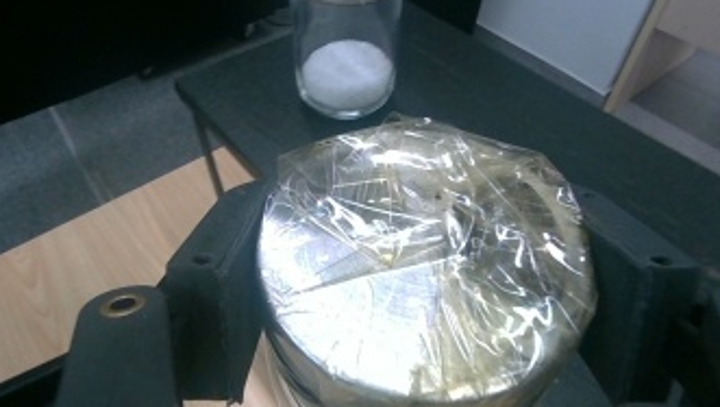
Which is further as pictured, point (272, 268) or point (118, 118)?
point (118, 118)

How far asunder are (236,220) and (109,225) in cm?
57.4

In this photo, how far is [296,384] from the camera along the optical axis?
0.079m

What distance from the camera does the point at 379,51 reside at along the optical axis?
24.8 cm

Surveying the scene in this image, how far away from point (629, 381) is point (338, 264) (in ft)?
0.169

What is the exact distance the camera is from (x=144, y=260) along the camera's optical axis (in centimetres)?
55.2

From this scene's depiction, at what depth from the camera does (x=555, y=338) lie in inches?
2.82

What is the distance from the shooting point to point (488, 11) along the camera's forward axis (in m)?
1.846

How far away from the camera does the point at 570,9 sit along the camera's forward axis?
5.120 ft

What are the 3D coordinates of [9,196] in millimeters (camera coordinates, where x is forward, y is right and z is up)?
(1400, -1032, 20)

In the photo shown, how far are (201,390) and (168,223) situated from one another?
55.0cm

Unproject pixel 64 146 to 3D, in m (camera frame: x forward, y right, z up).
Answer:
(1.531, -0.957, 0.184)

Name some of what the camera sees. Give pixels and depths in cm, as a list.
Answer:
- white-lidded jar (344, 33): 23.0 cm

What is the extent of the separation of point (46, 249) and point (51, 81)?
92.3 cm

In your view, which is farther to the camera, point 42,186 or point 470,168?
point 42,186

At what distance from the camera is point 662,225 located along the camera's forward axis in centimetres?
25.7

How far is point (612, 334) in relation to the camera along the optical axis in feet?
0.262

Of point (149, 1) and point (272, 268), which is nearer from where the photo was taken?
point (272, 268)
